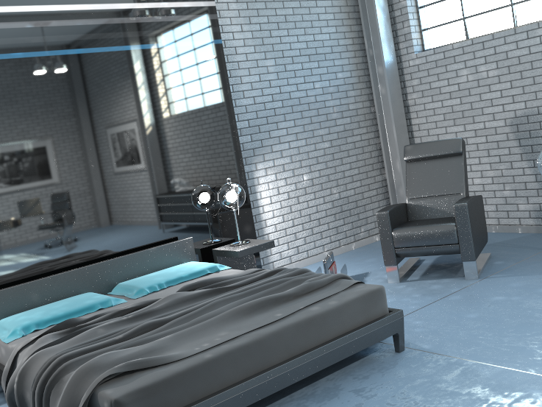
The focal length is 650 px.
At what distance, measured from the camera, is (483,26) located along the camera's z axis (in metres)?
6.71

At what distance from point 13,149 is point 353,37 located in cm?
406

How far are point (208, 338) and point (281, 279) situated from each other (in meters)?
0.91

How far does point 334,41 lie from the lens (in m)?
7.15

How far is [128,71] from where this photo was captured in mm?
5443

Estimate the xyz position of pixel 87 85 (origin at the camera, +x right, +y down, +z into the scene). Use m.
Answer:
(-1.48, -0.96, 5.22)

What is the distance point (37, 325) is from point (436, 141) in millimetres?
3735

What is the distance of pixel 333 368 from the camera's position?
3922mm

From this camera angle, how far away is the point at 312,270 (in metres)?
6.57

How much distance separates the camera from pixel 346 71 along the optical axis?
7.25 metres

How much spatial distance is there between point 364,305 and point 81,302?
79.8 inches

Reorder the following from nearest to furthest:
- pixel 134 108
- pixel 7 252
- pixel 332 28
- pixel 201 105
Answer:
pixel 7 252, pixel 134 108, pixel 201 105, pixel 332 28

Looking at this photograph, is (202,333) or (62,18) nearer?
(202,333)

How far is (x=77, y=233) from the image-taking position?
515 cm

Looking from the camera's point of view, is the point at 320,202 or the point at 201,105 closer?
the point at 201,105

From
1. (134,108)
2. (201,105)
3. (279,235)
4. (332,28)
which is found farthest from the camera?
(332,28)

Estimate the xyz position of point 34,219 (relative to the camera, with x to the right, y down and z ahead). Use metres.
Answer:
(-1.81, 0.12, 4.94)

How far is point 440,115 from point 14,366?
505 cm

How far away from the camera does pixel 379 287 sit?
3.93 m

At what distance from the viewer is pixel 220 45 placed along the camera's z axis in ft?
19.8

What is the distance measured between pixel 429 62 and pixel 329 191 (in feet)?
5.79

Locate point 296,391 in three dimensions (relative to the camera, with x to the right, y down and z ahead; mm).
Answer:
(138, 1047, 3671)

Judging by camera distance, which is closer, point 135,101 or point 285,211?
point 135,101
